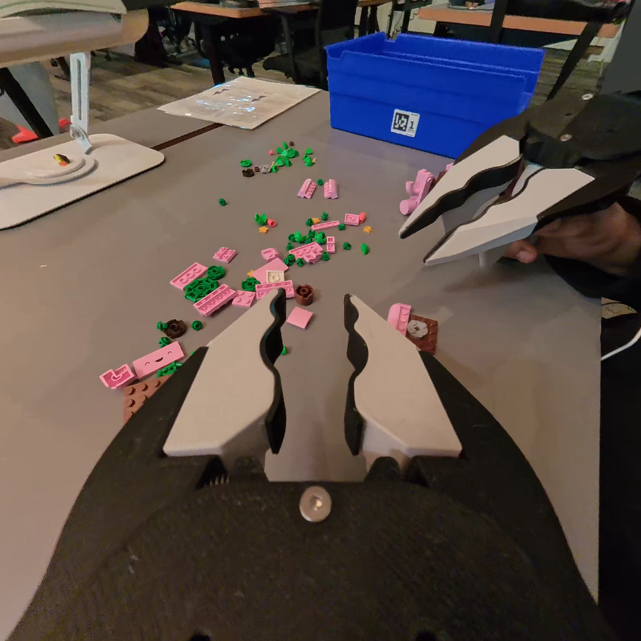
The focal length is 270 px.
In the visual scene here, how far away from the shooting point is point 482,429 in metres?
0.068

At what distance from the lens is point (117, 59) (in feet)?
12.120

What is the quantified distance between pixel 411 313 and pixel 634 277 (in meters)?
0.199

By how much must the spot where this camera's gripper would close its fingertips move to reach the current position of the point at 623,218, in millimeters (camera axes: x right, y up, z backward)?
(235, 65, -56)

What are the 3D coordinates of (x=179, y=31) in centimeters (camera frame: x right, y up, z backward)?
(-193.9, 398.1, -370.5)

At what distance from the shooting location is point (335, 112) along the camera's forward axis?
459mm

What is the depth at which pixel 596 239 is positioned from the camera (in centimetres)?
21.3

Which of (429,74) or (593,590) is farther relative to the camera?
(429,74)

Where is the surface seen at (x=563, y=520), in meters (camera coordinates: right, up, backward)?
(0.131, -0.108, -0.146)

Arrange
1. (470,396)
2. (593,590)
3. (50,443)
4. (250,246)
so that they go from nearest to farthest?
(470,396)
(593,590)
(50,443)
(250,246)

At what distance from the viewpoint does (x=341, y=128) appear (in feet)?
1.556

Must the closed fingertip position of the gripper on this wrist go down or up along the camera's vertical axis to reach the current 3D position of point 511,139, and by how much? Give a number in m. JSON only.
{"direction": "up", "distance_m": 0.113}

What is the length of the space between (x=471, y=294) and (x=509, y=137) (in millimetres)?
120

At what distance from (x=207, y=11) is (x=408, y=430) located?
2601mm

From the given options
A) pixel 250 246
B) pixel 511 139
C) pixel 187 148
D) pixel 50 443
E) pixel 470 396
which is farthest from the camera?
pixel 187 148

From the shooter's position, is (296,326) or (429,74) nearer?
(296,326)

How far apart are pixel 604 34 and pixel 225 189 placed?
5.337 feet

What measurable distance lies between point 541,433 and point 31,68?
234.9 centimetres

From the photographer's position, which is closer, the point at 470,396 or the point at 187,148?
the point at 470,396

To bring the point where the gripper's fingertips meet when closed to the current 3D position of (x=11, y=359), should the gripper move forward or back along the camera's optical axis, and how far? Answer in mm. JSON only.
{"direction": "forward", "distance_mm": 43}

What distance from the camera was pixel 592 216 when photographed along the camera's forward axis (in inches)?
7.66

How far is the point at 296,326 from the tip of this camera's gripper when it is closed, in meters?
0.072

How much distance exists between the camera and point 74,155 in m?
0.369

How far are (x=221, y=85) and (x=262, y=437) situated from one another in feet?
2.683

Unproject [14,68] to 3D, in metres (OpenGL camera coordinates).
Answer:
(-1.454, 1.196, -1.278)

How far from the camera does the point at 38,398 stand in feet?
0.586

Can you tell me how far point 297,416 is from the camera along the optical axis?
0.176 metres
